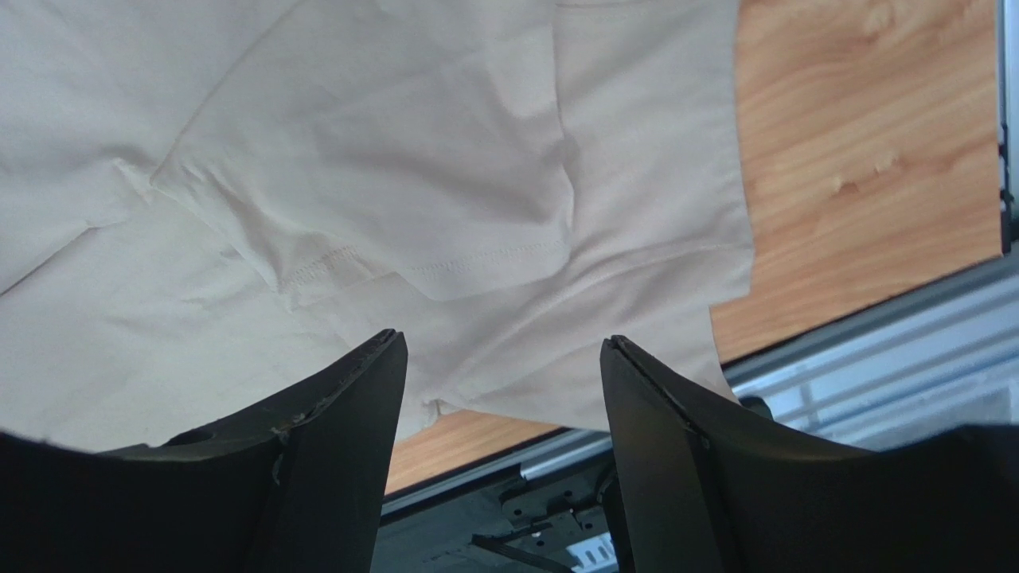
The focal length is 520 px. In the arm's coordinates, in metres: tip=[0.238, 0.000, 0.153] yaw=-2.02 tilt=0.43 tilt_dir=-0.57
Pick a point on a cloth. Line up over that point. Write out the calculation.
Cloth: pixel (440, 169)
Spot straight below the gripper: (489, 200)
Gap right in the image ≈ -0.025 m
Gap up in the image ≈ 0.017 m
Image right, in the arm's axes = (cos(yaw), sin(yaw)) = (cos(-2.02), sin(-2.02)) = (-0.434, -0.901)
Image up, in the arm's axes = (-sin(yaw), cos(yaw)) = (0.901, -0.434)
Move = gap right · image right + gap up · image up = -0.025 · (-0.434, -0.901) + 0.017 · (0.901, -0.434) = (0.026, 0.015) m
Goal = tip + move = (0.238, 0.000) + (0.026, 0.015) = (0.264, 0.015) m
Length of the move = √(0.026² + 0.015²) = 0.030 m
Already lined up (within 0.02 m)? 0.030 ≥ 0.02, so no
